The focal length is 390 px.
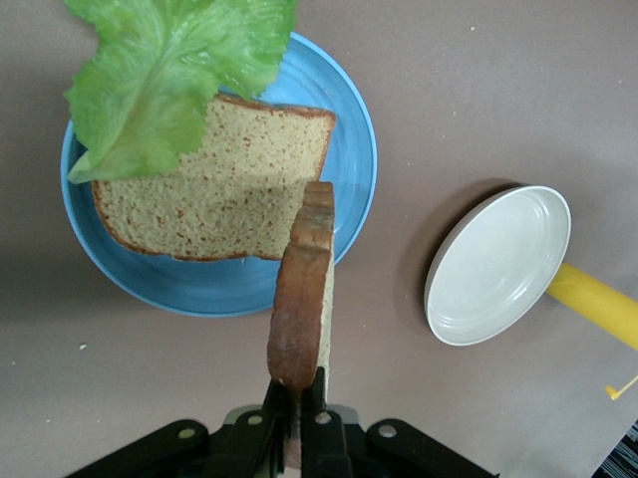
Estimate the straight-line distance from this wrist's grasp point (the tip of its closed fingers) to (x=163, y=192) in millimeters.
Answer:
147

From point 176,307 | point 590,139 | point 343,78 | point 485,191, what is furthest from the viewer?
point 590,139

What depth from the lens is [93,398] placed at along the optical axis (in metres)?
0.311

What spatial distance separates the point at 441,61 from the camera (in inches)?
11.95

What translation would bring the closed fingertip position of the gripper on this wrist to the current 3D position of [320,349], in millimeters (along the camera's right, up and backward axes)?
(10, 22, 18)

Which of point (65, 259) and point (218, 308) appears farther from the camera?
point (218, 308)

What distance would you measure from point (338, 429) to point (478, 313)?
0.418m

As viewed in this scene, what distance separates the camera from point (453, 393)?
56.6 cm

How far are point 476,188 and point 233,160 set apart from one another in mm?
255

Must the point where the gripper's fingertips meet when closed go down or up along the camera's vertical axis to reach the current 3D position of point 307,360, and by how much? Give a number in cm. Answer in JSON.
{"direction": "up", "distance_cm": 2.1}

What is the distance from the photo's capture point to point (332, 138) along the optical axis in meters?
0.283

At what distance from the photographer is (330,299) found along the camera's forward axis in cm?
20.5

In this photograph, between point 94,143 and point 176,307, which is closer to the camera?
point 94,143

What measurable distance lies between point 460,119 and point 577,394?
76.5cm

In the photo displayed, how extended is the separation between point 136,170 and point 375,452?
0.602 feet

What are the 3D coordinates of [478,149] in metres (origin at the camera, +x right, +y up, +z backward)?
(0.147, 0.089, -0.364)

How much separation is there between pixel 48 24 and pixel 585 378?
0.982 meters

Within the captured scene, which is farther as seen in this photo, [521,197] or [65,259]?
[521,197]

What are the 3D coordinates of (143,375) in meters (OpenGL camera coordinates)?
(-0.150, -0.111, -0.322)

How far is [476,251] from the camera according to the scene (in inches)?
16.77

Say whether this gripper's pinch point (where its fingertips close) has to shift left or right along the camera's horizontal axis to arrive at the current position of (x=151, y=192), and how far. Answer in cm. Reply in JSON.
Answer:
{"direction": "left", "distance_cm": 9.3}

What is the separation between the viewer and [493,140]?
1.204 ft

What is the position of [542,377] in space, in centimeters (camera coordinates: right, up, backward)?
(39.5, -24.1, -68.6)

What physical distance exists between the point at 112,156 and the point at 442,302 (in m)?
0.359

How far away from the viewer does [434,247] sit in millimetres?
401

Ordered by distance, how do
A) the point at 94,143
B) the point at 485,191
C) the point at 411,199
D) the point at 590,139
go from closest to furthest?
the point at 94,143 → the point at 411,199 → the point at 485,191 → the point at 590,139

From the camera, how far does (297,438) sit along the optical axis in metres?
0.145
